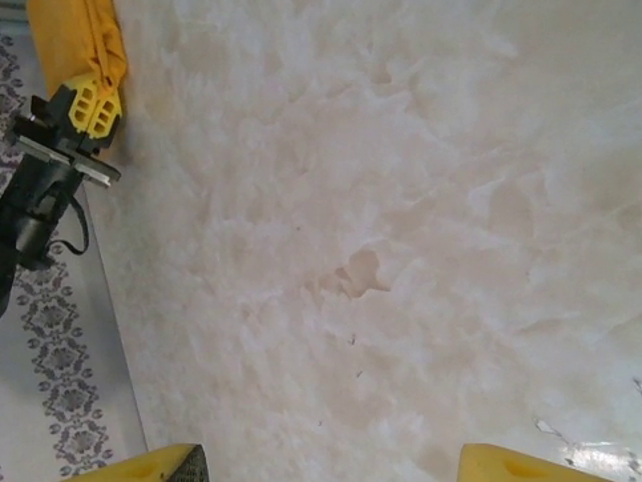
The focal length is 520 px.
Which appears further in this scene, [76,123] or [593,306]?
[76,123]

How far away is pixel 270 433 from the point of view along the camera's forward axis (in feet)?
1.402

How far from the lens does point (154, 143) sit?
507 millimetres

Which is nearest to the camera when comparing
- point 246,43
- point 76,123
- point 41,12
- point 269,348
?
point 246,43

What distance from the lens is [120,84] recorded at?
550mm

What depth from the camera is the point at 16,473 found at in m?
0.662

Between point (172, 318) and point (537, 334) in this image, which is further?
point (172, 318)

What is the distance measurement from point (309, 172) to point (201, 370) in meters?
0.277

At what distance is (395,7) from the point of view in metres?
0.258

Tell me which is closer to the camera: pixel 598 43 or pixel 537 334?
pixel 598 43

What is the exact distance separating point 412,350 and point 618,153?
0.145 metres

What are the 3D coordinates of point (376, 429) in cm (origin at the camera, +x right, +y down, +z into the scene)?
(3.5, 11.8, 32.0)

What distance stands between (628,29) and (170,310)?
478mm

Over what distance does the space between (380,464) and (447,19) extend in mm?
255

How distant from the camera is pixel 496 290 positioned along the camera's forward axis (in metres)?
0.236

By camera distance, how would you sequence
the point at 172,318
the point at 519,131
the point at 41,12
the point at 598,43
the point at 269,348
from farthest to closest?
the point at 41,12
the point at 172,318
the point at 269,348
the point at 519,131
the point at 598,43

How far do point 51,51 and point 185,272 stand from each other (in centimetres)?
31.4

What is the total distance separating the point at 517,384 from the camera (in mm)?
236

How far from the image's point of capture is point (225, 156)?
407mm

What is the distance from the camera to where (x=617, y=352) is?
198 millimetres

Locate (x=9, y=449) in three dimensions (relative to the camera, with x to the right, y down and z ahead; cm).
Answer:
(-40.4, 27.0, 66.3)

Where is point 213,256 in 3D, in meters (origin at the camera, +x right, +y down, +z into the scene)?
(-0.092, 0.014, 0.451)

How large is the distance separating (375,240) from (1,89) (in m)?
0.675
